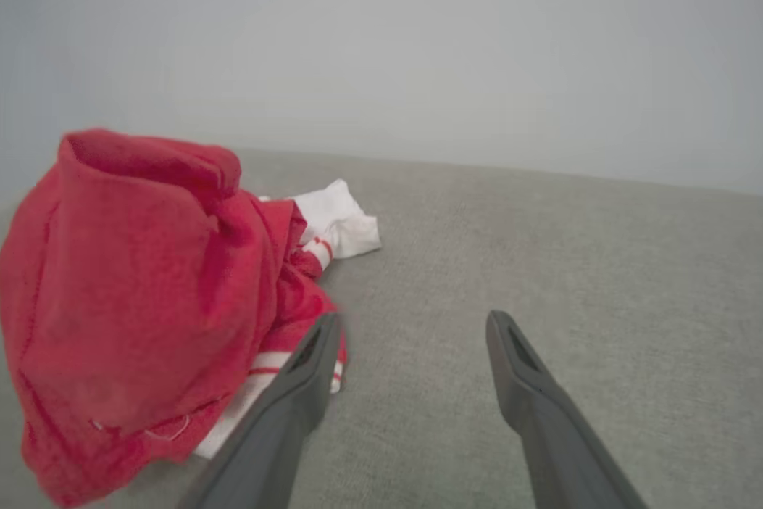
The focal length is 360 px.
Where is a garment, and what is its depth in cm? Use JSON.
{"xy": [156, 269], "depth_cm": 13.2}
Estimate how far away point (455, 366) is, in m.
0.201
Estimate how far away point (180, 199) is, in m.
0.138
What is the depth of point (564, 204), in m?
0.325
